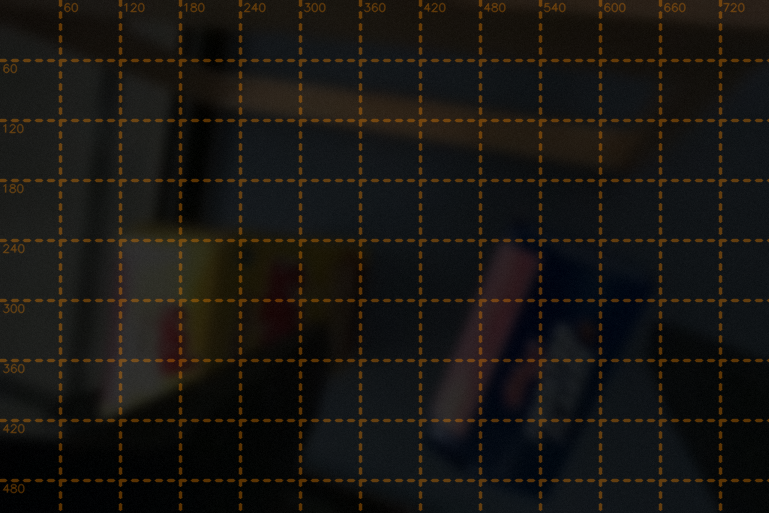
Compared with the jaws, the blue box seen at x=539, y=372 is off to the right.
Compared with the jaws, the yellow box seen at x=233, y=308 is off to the left.
